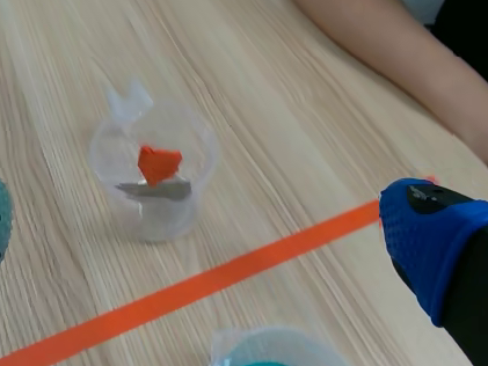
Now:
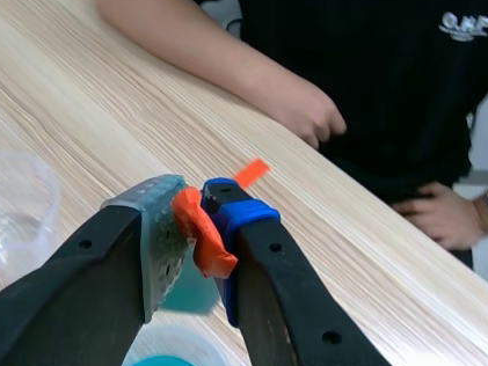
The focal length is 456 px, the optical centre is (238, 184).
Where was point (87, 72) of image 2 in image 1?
[264, 47]
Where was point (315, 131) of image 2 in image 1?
out of view
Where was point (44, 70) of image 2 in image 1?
[222, 37]
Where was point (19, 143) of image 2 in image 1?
[183, 103]
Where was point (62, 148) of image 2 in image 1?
[223, 117]
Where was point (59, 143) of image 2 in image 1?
[222, 111]
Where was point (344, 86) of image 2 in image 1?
out of view
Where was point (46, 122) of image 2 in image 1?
[214, 88]
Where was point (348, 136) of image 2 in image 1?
out of view
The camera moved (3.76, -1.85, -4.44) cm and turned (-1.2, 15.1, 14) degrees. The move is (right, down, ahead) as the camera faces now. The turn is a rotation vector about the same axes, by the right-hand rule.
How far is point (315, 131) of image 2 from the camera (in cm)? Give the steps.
In image 1: out of view, so can't triangulate
Depth by eye ≈ 57.9 cm
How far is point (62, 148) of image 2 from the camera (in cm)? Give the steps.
In image 1: (223, 117)
Lens distortion: small
Without the rotation = (223, 117) rotated by (1.2, -15.1, -14) degrees = (81, 125)
Shift in y = 125 - 148 = -23 px
Pixels from centre = 125 - 184 = -59 px
Depth = (focal length · move down - pixels from centre · move ahead) / shift = (456 · (-1.85) - (-59) · (-4.44)) / (-23) = (-843.6 - 261.96) / (-23) = -1105.56 / (-23) = 48.1 cm
